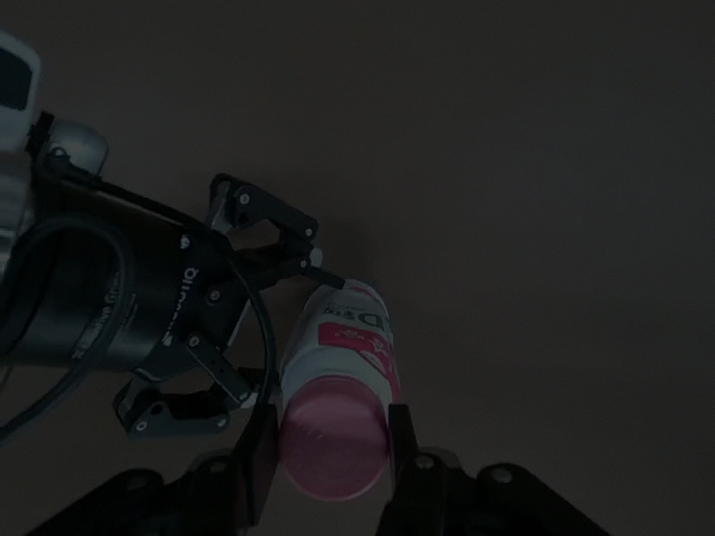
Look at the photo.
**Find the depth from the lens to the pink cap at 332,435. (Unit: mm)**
Maybe 150 mm.

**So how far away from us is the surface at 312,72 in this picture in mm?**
Estimated at 329 mm.

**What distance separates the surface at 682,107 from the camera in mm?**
It's about 331 mm away.

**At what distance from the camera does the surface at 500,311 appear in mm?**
It's about 347 mm away.

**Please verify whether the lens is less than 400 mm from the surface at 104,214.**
Yes

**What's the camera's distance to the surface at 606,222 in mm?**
Approximately 340 mm.

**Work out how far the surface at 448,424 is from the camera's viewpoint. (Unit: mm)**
Estimated at 356 mm.

